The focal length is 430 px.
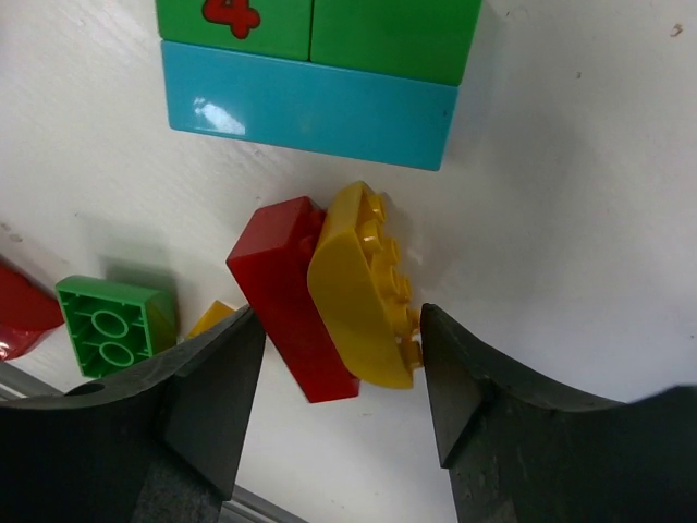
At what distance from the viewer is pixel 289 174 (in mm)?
136

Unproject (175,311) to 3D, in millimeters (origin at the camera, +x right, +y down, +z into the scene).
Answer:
(-75, 22, 175)

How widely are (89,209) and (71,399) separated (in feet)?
0.35

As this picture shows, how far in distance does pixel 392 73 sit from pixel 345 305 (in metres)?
0.06

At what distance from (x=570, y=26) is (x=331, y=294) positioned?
9.2 cm

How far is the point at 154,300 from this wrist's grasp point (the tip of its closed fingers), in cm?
6.7

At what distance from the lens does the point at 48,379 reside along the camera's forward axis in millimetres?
212

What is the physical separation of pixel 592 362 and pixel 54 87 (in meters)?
0.21

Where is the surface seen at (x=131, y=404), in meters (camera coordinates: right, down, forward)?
(-0.035, 0.022, 0.065)

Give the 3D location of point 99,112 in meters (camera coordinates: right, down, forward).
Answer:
(-0.080, -0.045, 0.131)

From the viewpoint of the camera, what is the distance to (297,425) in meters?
0.21

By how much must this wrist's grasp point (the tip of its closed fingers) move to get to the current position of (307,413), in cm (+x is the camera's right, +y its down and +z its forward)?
(-1.9, 5.6, 5.7)

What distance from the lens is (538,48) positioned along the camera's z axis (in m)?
0.11

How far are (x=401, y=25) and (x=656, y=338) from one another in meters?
0.15

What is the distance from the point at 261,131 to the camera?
0.10 m

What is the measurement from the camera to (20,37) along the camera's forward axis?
0.395 feet

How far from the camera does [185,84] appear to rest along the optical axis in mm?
93

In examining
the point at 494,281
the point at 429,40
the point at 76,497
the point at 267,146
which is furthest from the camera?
the point at 494,281

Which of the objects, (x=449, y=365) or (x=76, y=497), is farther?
(x=449, y=365)

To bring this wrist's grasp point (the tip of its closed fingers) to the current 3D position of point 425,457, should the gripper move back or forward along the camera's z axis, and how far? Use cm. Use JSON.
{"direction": "forward", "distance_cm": 6.8}

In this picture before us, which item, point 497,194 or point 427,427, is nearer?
point 497,194

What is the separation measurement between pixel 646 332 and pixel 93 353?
8.35 inches

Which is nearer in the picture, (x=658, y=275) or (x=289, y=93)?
(x=289, y=93)

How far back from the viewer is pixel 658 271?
0.14 meters

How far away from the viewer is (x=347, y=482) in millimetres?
238

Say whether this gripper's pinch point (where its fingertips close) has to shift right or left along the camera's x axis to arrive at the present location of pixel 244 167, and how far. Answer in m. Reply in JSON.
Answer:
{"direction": "left", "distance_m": 0.030}

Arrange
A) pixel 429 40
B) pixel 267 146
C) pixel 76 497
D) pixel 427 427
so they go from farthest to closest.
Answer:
pixel 427 427 > pixel 267 146 > pixel 429 40 > pixel 76 497
